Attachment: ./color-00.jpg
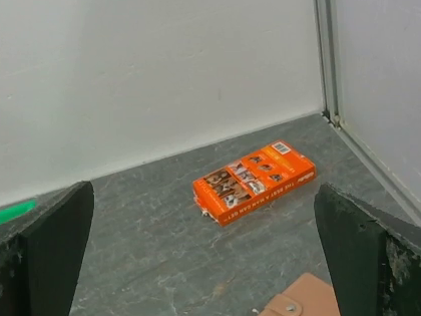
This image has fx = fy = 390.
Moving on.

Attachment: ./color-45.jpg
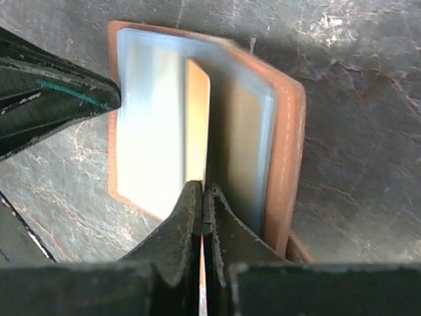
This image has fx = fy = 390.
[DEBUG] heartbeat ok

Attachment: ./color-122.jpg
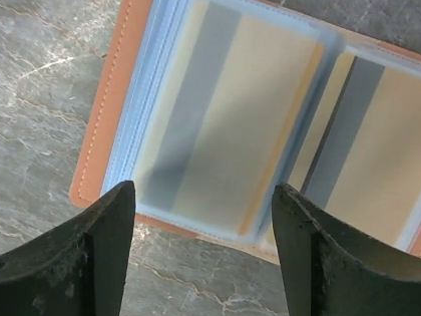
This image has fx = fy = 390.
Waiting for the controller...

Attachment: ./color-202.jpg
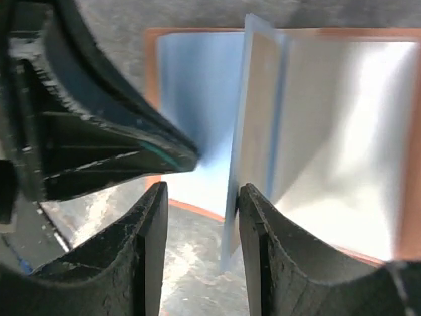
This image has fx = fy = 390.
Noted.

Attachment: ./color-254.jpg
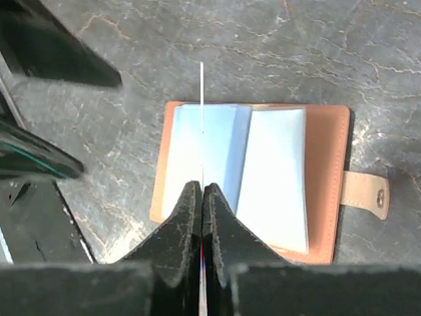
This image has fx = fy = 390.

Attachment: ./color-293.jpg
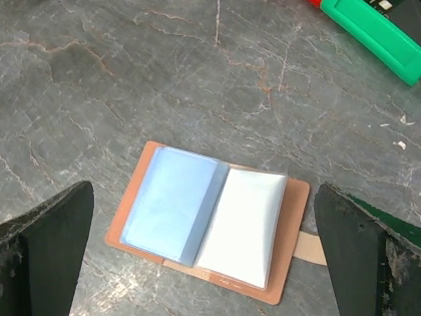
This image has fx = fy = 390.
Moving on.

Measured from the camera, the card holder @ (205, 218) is 342 millimetres away.
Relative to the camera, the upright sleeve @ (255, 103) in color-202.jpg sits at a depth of 165 millimetres.
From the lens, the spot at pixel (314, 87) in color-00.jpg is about 780 millimetres away.
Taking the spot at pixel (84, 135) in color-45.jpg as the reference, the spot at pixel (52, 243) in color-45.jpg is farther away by 67 millimetres.
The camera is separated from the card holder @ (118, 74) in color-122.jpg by 158 millimetres.
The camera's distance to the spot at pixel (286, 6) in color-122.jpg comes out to 155 millimetres.
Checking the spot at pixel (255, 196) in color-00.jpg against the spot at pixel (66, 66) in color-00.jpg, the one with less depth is the spot at pixel (255, 196) in color-00.jpg.
